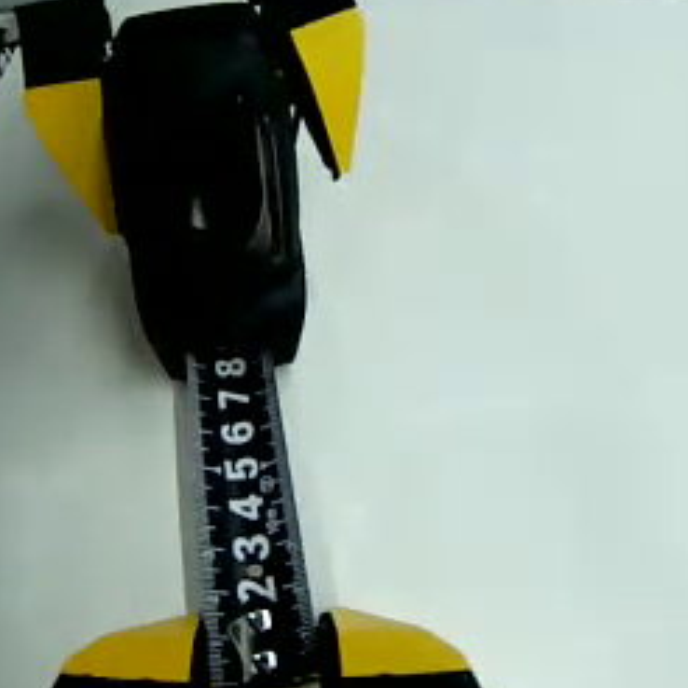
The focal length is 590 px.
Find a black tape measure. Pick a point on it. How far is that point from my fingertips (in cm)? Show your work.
Where the fingertips would meet: pixel (287, 610), depth ≈ 12.5 cm
Black tape measure: pixel (255, 611), depth ≈ 11.1 cm
Ahead = object depth - fingertip depth = 11.1 - 12.5 = -1.4 cm
Right of the fingertips ≈ -0.7 cm
Down from the fingertips ≈ -0.7 cm
Straight-line distance = √(ahead² + right² + down²) = √((-1.4)² + (-0.7)² + (-0.7)²) = 1.7 cm
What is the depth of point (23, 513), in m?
0.143
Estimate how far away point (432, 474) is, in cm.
14.6
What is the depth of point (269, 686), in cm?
10.5
